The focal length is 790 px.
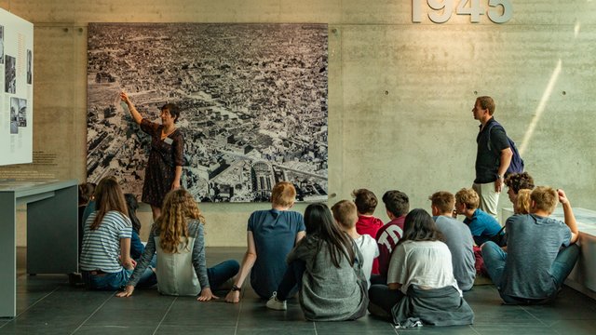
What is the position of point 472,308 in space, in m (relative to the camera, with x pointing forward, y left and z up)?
(6.07, -1.34, -1.08)

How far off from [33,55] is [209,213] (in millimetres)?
2801

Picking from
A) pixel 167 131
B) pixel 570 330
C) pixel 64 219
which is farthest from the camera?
pixel 167 131

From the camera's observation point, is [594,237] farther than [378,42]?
No

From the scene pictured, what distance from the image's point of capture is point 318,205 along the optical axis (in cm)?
552

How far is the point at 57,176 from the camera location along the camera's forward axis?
9.42 meters

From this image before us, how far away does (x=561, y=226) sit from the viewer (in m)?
6.19

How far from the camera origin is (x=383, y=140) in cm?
955

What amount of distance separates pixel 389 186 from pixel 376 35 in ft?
5.99

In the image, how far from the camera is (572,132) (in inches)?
379

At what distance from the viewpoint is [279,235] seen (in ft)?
20.4

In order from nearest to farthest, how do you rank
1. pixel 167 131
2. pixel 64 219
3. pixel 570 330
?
pixel 570 330 < pixel 64 219 < pixel 167 131

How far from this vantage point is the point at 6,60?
275 inches

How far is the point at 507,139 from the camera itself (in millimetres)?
7992

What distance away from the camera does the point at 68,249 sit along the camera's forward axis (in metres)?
7.34

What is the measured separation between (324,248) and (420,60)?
15.3 feet

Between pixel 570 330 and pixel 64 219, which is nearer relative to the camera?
pixel 570 330

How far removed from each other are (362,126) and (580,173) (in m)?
2.73

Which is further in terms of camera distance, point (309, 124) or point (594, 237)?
point (309, 124)

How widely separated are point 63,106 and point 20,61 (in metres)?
2.05

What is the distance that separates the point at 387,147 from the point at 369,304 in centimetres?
401

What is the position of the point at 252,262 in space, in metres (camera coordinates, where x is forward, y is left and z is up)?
(6.26, 0.36, -0.76)

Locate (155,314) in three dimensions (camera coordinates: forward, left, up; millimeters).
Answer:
(5738, 1039, -1072)
